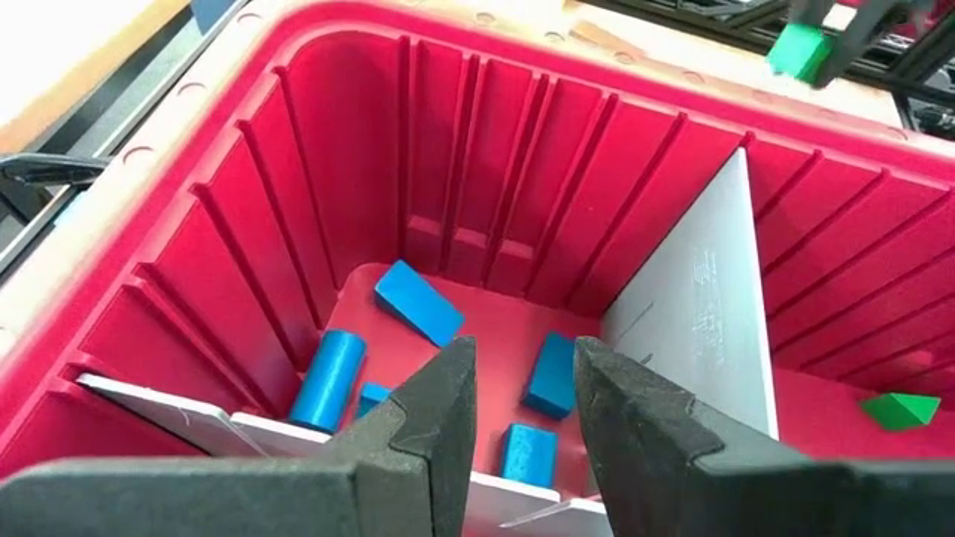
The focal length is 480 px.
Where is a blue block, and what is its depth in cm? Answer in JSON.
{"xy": [406, 296], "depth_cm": 34.7}
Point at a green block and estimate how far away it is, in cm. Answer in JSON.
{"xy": [903, 410], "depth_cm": 35.2}
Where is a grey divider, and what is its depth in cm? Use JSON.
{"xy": [684, 319], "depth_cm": 23.3}
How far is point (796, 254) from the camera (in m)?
0.270
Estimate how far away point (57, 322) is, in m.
0.126
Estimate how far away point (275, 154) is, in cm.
20.7
